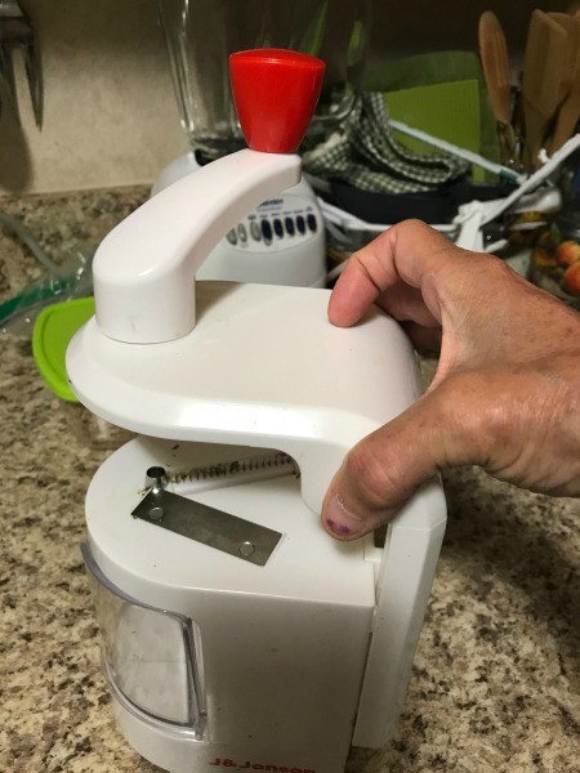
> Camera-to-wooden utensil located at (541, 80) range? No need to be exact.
Around 717 mm.
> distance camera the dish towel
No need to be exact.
Around 705 mm.
